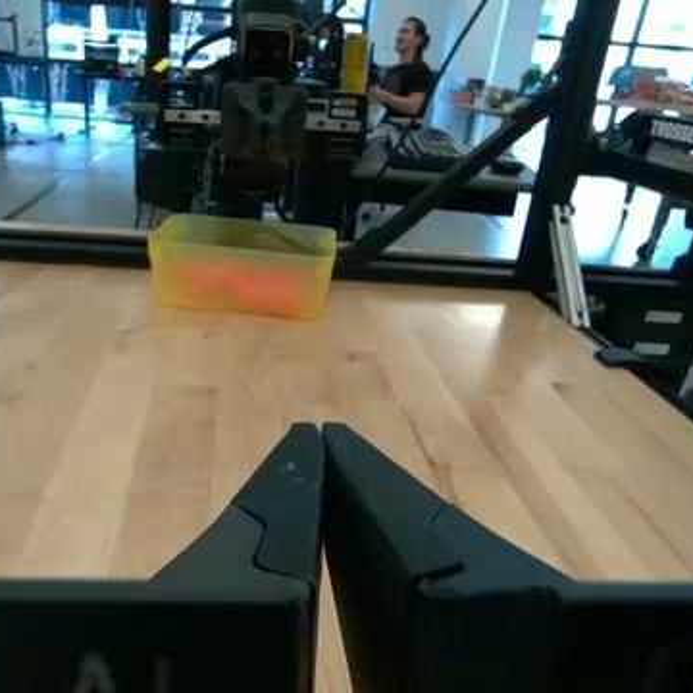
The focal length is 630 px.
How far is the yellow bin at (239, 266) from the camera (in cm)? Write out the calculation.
True span ≈ 16.9 cm
Opposite edges: (151, 257), (329, 274)
Apparent span = sqrt((329 - 151)^2 + (274 - 257)^2) = 179 px
Depth = focal length * true span / apparent span = 630 * 16.9 / 179 = 59.5 cm
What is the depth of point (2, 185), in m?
4.362
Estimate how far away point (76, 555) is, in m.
0.307
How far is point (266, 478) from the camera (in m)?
0.082
